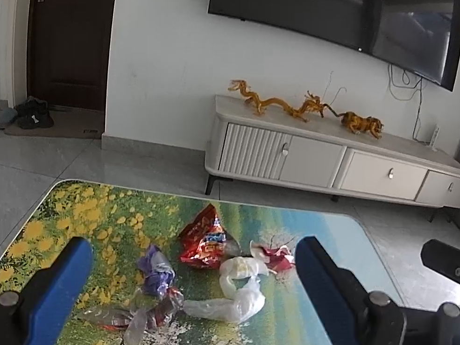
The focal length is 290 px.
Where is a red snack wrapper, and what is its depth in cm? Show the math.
Pixel: (204, 240)
Opposite edges: (185, 263), (222, 227)
Size in the image = √((222 − 185)² + (263 − 227)²) = 52 px
Real size ≈ 6.5 cm
Depth = focal length × real size ÷ size in the image = 290 × 6.5 ÷ 52 = 36.2 cm
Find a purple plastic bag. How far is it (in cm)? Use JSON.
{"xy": [155, 267], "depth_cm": 31.6}
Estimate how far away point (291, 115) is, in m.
1.33
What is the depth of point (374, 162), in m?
1.24
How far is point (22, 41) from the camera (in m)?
1.89
